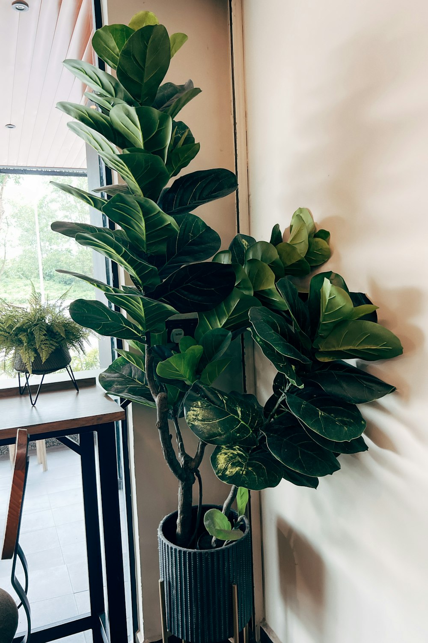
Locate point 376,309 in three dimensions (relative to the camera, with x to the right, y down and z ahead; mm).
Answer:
(353, -27, 933)

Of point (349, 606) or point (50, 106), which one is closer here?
point (349, 606)

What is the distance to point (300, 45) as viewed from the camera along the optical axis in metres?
1.17

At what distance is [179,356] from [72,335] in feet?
1.81

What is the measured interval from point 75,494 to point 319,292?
265 cm

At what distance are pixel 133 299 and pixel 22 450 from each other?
1.49ft

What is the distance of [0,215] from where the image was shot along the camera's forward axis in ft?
11.8

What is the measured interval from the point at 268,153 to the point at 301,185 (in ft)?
0.77

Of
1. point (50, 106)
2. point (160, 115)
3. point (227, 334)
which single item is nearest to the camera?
point (160, 115)

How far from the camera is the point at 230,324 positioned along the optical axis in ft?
3.62

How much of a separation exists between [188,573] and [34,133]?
11.5ft

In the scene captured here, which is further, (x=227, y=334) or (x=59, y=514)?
(x=59, y=514)

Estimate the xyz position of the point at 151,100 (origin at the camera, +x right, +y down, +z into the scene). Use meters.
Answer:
(-0.14, -0.51, 0.98)

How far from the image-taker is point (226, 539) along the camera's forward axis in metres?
1.06

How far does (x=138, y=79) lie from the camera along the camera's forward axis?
93 centimetres

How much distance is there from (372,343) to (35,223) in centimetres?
332

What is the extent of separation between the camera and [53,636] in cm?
149

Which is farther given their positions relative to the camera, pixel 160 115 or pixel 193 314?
pixel 193 314

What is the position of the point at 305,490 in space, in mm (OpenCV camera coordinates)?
(274, 505, 1287)

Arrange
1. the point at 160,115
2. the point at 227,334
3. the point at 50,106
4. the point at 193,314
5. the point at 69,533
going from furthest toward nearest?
the point at 50,106 → the point at 69,533 → the point at 193,314 → the point at 227,334 → the point at 160,115

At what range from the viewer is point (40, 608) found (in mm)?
1864

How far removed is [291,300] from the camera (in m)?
0.94

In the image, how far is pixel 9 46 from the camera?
7.57 ft
